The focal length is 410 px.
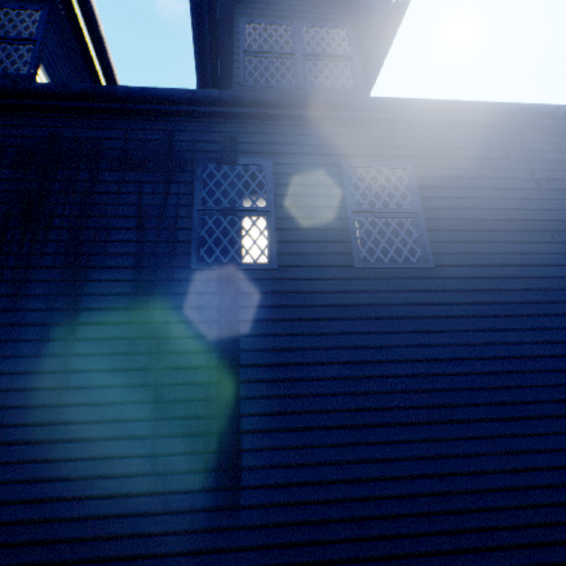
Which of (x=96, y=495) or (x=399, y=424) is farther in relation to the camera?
(x=399, y=424)

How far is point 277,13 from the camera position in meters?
6.73

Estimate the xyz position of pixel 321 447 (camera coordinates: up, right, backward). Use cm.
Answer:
(-169, 40, -452)

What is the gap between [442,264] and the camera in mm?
5375

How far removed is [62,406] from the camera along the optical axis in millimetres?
4325

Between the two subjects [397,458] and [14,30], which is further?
[14,30]

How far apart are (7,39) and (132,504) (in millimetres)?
6710

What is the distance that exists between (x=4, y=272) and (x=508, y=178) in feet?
22.0

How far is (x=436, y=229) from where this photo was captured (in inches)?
217

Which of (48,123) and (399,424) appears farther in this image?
(48,123)

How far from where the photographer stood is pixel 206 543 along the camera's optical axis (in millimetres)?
4144

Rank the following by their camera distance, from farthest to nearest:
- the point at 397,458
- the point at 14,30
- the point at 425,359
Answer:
the point at 14,30 → the point at 425,359 → the point at 397,458

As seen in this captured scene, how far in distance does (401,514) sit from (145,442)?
2.67 m

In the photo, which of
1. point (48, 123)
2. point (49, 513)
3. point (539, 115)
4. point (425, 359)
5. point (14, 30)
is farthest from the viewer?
point (14, 30)

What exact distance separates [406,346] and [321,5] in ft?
19.8

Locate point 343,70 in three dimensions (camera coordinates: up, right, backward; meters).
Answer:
(4.04, 1.14, -7.50)

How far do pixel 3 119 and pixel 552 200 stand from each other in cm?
767

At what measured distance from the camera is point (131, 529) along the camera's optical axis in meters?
4.10

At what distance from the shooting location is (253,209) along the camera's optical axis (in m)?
5.24

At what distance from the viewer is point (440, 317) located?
514 centimetres

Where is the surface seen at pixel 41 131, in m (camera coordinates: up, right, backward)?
(2.03, -3.21, -5.26)

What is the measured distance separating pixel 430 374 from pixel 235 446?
232cm

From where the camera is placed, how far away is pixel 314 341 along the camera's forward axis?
15.9 feet
